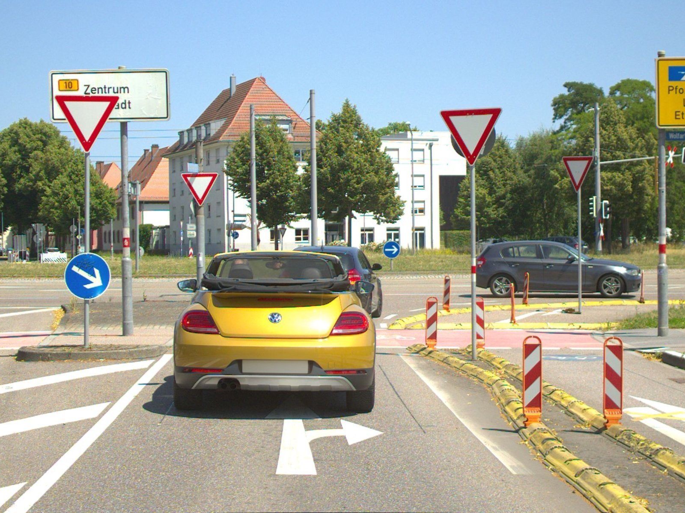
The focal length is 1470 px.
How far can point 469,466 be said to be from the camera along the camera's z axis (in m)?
10.2

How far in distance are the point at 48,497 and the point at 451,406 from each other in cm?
576

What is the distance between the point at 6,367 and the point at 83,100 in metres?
3.53

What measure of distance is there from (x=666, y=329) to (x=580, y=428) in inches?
521

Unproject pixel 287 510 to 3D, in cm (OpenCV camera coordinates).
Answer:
(-31, 144, 838)

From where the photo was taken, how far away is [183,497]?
8723 millimetres

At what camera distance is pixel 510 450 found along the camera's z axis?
35.8 ft

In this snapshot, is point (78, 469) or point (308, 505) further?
point (78, 469)

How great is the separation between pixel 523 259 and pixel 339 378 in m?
24.5

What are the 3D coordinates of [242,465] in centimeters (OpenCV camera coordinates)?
(-68, 143, 1005)

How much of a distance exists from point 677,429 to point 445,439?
7.00ft

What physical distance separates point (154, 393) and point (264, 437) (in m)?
3.33

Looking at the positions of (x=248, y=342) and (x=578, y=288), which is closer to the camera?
(x=248, y=342)

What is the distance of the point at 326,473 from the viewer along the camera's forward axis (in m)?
9.78

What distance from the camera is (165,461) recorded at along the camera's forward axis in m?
10.1

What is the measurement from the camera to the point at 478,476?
382 inches

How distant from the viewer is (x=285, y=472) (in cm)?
982

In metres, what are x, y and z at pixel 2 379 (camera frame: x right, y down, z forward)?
(-3.76, 1.35, 16.15)

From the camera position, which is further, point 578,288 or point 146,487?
point 578,288

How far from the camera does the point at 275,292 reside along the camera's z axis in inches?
499

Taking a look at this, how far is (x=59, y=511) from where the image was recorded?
832 centimetres

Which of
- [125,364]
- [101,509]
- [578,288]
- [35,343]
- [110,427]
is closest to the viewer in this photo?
[101,509]

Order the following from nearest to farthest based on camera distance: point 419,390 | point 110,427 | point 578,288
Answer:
point 110,427, point 419,390, point 578,288
